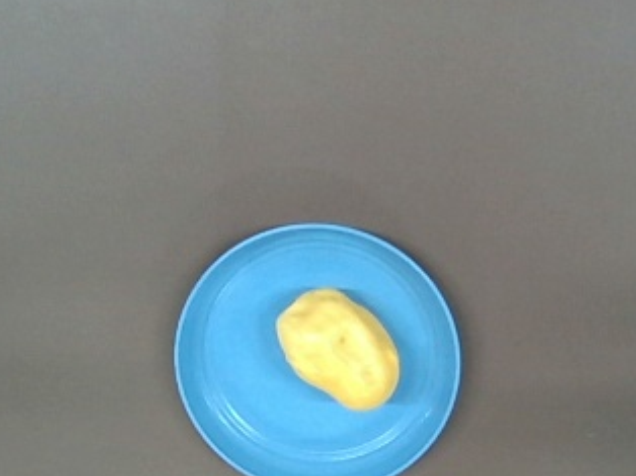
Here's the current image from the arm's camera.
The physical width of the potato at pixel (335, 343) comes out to 59 mm.
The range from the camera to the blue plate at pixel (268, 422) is 572 mm.
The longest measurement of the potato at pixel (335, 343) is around 88 mm.
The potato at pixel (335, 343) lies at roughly 502 mm from the camera.
